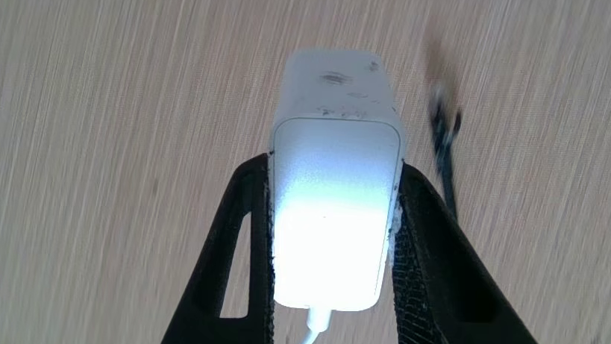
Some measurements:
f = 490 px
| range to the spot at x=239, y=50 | 9.8 inches. |
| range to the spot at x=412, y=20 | 9.8 inches. |
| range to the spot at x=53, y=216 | 9.8 inches. |
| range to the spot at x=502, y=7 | 9.7 inches. |
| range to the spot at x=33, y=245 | 9.8 inches. |
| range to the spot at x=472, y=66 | 9.7 inches. |
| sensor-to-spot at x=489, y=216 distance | 9.6 inches. |
